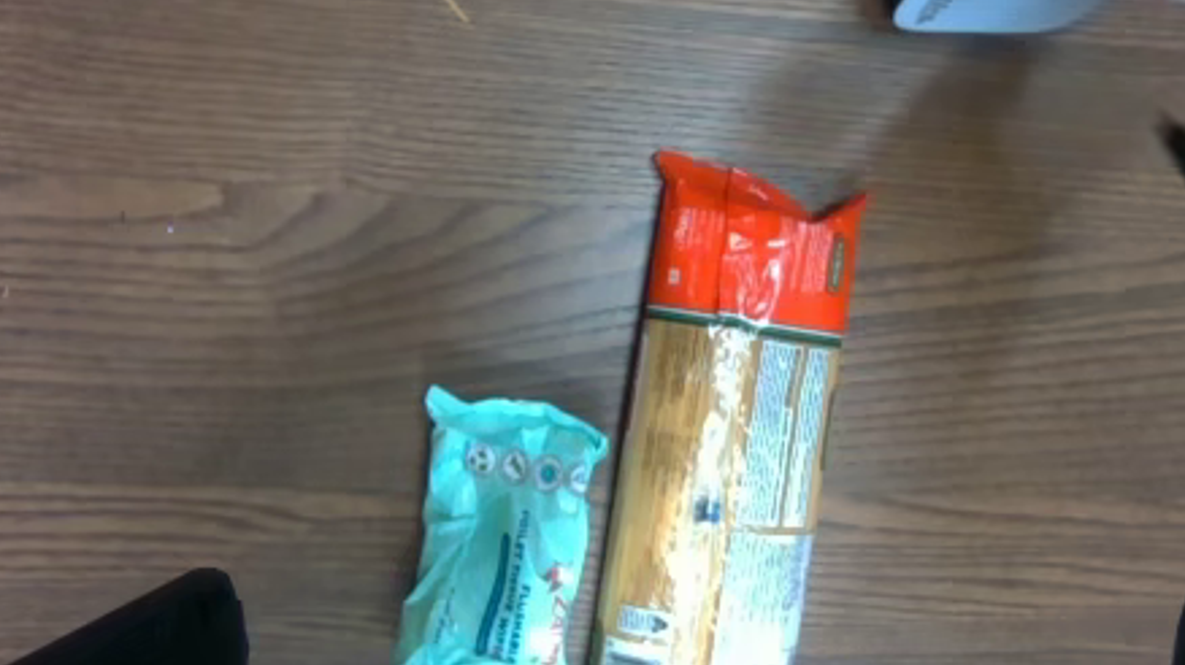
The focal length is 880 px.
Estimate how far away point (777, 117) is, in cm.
39.2
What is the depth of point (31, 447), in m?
0.35
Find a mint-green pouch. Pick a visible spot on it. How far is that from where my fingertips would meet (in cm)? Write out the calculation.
Where the fingertips would meet: at (688, 621), depth: about 9.5 cm
Mint-green pouch: at (515, 455), depth: about 35.5 cm
Forward = object depth - fingertip depth = 35.5 - 9.5 = 26.0 cm
Right of the fingertips: about -7.3 cm
Down from the fingertips: about 2.4 cm
Distance = sqrt(forward^2 + right^2 + down^2) = sqrt(26.0^2 + (-7.3)^2 + 2.4^2) = 27.1 cm
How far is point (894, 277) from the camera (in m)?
0.40
